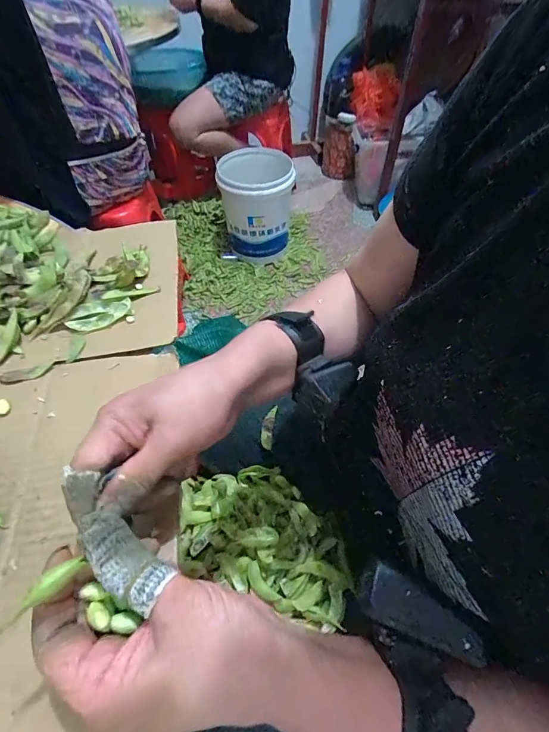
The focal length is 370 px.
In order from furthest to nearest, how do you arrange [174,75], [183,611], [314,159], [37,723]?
[314,159] > [174,75] > [37,723] > [183,611]

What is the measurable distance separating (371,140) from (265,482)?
1.776 m

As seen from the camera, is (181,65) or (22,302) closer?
(22,302)

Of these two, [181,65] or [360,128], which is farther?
[360,128]

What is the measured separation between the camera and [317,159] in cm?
211.3

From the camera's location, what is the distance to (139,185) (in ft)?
3.535

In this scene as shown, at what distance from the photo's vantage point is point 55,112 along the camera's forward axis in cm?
77.1

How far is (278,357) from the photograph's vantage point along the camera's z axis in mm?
290

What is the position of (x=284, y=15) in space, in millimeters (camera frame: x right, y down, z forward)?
(44, -1466, 1552)

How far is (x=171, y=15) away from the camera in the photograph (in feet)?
3.985

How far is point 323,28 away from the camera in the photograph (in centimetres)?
174.9

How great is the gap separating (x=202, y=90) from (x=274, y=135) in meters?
0.362

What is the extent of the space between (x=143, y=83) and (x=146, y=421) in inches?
59.67

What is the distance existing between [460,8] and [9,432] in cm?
208.8

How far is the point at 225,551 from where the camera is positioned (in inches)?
16.53

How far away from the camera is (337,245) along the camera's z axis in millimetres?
1664

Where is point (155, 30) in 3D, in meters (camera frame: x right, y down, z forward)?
(-0.381, -1.079, 1.192)

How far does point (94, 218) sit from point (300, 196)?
1.167 metres

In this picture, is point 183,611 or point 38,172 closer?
point 183,611

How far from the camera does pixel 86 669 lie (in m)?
0.165

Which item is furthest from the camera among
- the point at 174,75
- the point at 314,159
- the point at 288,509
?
the point at 314,159

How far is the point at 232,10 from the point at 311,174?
872 millimetres

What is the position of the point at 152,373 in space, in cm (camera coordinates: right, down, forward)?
(-11.6, 0.7, 35.4)
